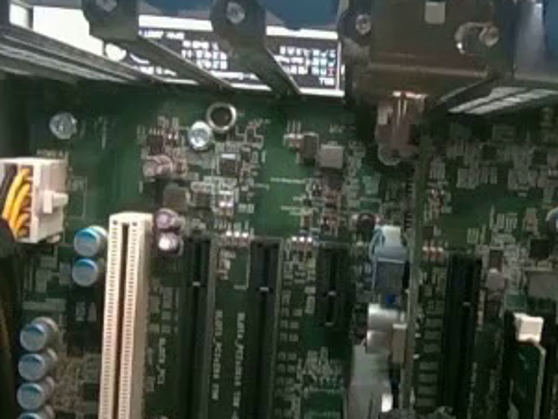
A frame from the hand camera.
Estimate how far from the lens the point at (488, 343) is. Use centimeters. 22.6 cm
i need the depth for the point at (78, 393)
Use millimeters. 239 mm
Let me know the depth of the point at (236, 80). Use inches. 9.0 in
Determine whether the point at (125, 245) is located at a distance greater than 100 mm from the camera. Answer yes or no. Yes
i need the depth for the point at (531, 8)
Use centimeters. 11.2 cm
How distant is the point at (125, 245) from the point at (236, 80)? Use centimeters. 6.0 cm
